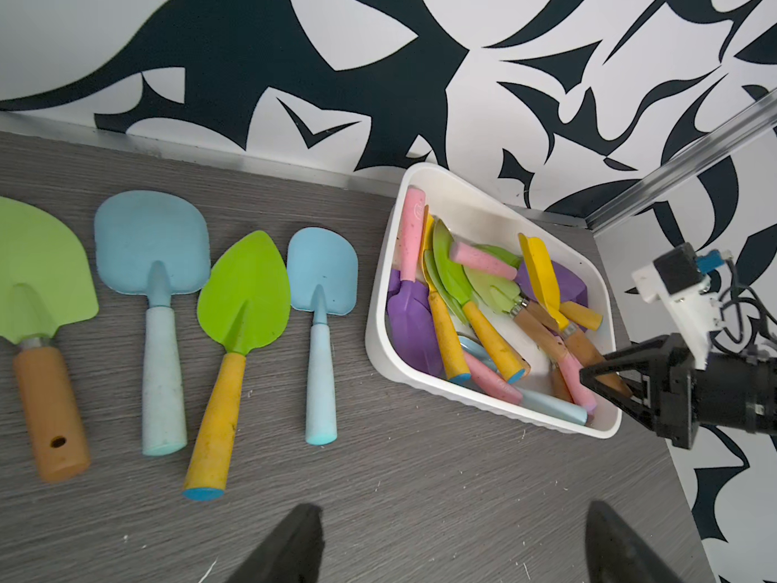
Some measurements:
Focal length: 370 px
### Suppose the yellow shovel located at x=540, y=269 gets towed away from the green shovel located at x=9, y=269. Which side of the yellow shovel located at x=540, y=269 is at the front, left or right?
right

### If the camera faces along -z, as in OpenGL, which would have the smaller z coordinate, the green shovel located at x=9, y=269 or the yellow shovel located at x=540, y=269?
the yellow shovel

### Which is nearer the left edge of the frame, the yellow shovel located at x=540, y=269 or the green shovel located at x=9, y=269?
the green shovel

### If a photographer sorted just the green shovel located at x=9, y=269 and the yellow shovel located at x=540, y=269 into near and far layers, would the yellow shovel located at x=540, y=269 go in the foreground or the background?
the background

